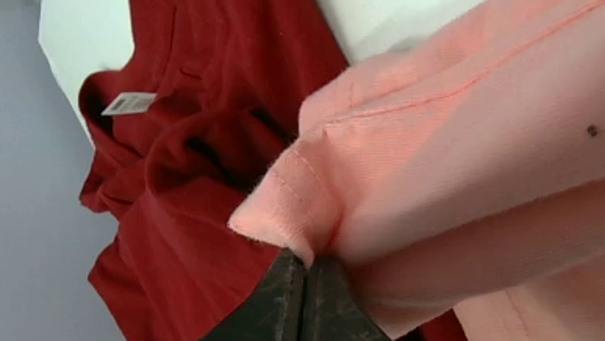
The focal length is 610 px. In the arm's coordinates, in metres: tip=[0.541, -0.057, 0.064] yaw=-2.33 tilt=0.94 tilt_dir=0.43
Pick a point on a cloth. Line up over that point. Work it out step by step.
Cloth: at (593, 168)
Where the gripper would land: (426, 199)
Error right in the image ≈ 0.048 m
Error up in the image ≈ 0.038 m
Image right, in the arm's axes = (cos(yaw), sin(yaw)) = (cos(-2.33), sin(-2.33)) = (-0.688, -0.725)
Image up, in the arm's axes = (-sin(yaw), cos(yaw)) = (0.725, -0.688)
Move = error right · image right + error up · image up = 0.048 · (-0.688, -0.725) + 0.038 · (0.725, -0.688) = (-0.005, -0.061) m
Target = tip + move = (0.541, -0.057) + (-0.005, -0.061) = (0.536, -0.118) m
Distance to move = √((-0.005)² + (-0.061)²) = 0.061 m
Lined up already (within 0.02 m)? 0.061 ≥ 0.02, so no
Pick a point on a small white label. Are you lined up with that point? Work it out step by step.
Small white label: at (132, 102)
Where the gripper would land: (426, 199)
Error right in the image ≈ -0.160 m
Error up in the image ≈ -0.022 m (measured in the arm's xy plane; from this camera angle, the point appears above the landing spot)
Image right, in the arm's axes = (cos(yaw), sin(yaw)) = (cos(-2.33), sin(-2.33)) = (-0.688, -0.725)
Image up, in the arm's axes = (-sin(yaw), cos(yaw)) = (0.725, -0.688)
Move = error right · image right + error up · image up = -0.160 · (-0.688, -0.725) + (-0.022) · (0.725, -0.688) = (0.094, 0.131) m
Target = tip + move = (0.541, -0.057) + (0.094, 0.131) = (0.635, 0.074) m
Distance to move = √(0.094² + 0.131²) = 0.161 m
Lined up (within 0.02 m)? 0.161 ≥ 0.02, so no
